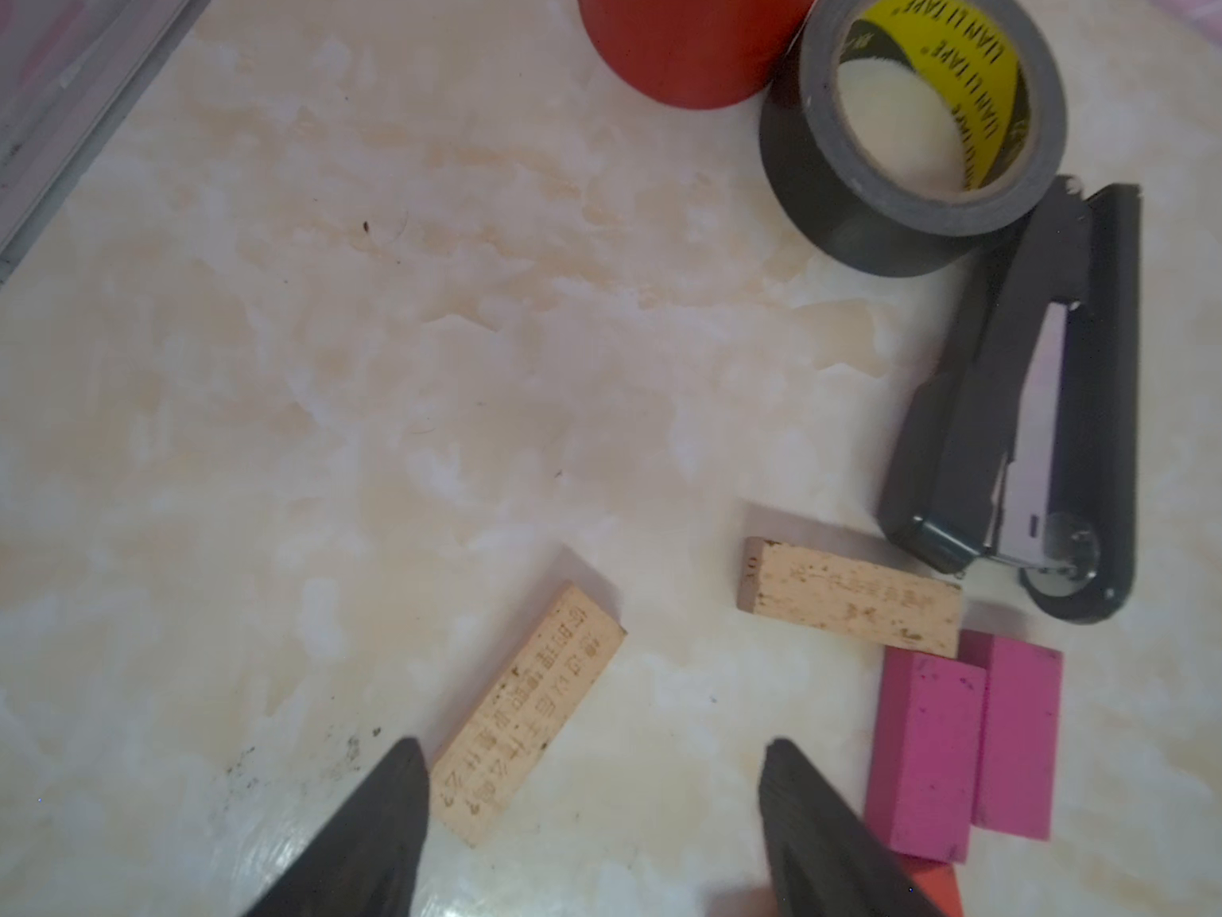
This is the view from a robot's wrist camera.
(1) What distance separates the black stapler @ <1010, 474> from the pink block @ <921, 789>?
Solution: Just about 10.5 cm.
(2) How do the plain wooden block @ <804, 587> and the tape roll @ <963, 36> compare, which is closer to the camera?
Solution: That's the plain wooden block.
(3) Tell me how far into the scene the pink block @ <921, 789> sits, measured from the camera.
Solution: I'd estimate 17.7 cm.
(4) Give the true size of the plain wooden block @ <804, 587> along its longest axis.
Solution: I'd say 7.7 cm.
